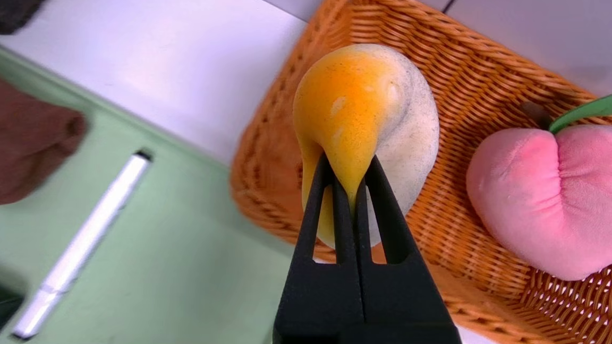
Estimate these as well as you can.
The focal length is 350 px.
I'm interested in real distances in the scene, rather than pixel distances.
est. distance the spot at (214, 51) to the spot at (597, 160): 0.31 m
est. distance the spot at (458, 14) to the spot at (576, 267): 0.20 m
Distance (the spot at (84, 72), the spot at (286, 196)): 0.21 m
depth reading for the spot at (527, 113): 0.25 m
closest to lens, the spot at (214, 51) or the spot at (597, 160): The spot at (597, 160)
